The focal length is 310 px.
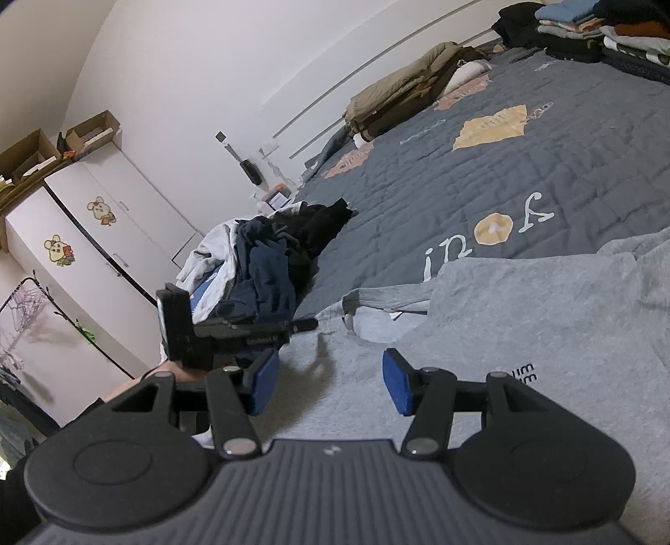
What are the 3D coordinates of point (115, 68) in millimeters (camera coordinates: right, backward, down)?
(-1603, -1478, -1582)

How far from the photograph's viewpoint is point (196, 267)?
3.720 feet

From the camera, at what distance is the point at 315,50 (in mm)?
1306

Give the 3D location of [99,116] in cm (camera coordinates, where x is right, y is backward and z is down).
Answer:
(-183.6, -169.2, -130.3)

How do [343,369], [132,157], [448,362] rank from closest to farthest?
[448,362], [343,369], [132,157]

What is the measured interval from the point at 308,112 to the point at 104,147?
1.76m

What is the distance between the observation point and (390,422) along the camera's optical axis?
264mm

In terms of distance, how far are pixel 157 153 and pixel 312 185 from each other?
57.86 inches

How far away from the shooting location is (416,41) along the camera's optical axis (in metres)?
1.13

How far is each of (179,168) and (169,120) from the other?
15.21 inches

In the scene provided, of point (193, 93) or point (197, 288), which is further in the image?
point (193, 93)

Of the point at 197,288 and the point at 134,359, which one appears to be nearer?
the point at 197,288

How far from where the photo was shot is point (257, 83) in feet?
4.94

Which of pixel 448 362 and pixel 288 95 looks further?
pixel 288 95

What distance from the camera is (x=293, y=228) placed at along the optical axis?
0.73 m

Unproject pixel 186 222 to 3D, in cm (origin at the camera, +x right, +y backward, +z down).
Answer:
(-118.5, -233.2, -48.3)

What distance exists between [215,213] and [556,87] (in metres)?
2.27

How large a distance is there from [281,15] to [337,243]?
1453mm

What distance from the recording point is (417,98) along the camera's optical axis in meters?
1.06

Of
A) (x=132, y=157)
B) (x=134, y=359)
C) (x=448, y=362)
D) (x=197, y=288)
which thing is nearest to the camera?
(x=448, y=362)

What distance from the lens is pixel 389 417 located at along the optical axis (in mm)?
269

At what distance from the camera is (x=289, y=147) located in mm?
1712

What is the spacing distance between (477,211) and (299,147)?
150.0 cm
